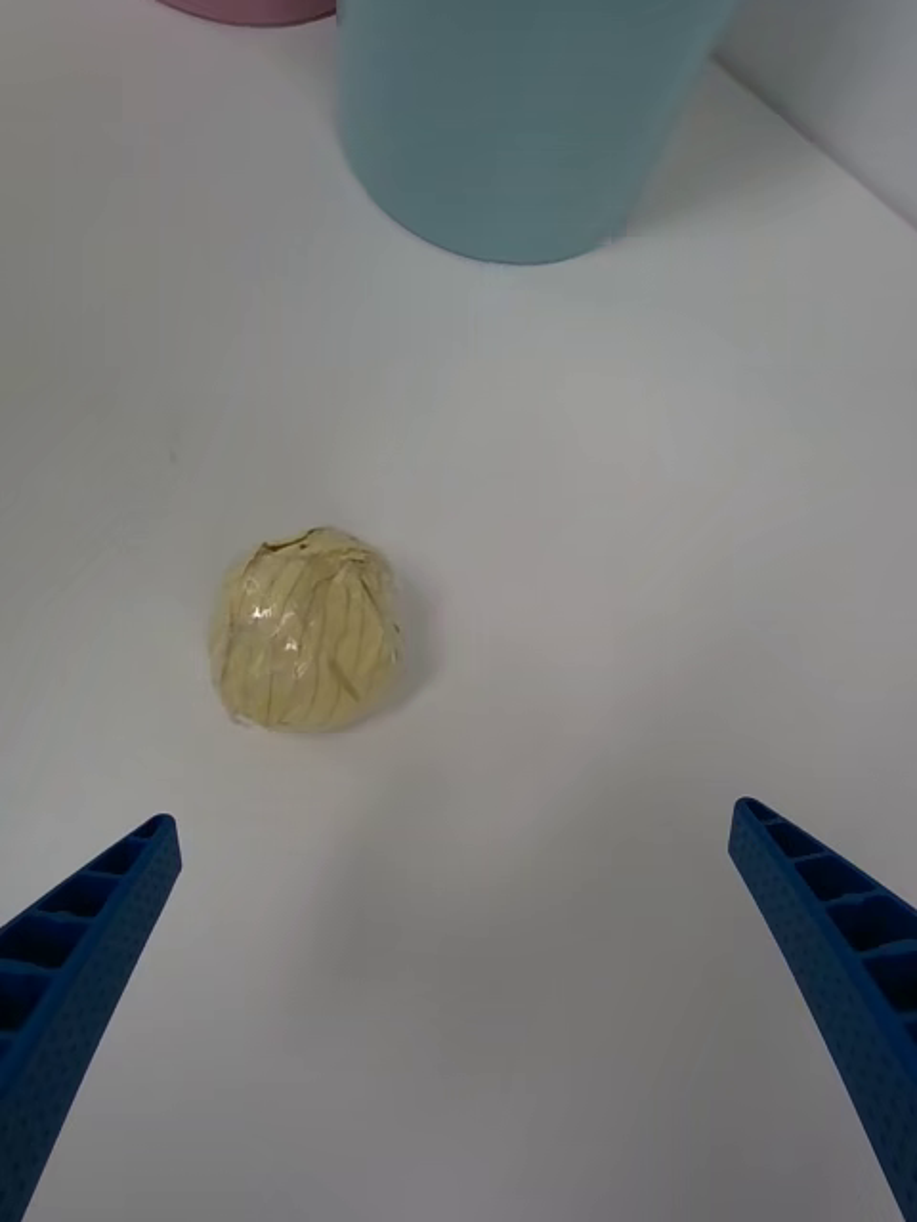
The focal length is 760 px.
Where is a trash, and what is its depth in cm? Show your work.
Pixel: (310, 632)
Edges: (304, 533), (304, 732)
Apparent size = 732 - 533 = 199 px
Actual size ≈ 6.3 cm
Depth = focal length × actual size / apparent size = 760 × 6.3 / 199 = 24.1 cm
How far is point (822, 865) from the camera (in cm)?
12.4
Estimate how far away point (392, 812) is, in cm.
26.8
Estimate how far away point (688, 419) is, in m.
0.331
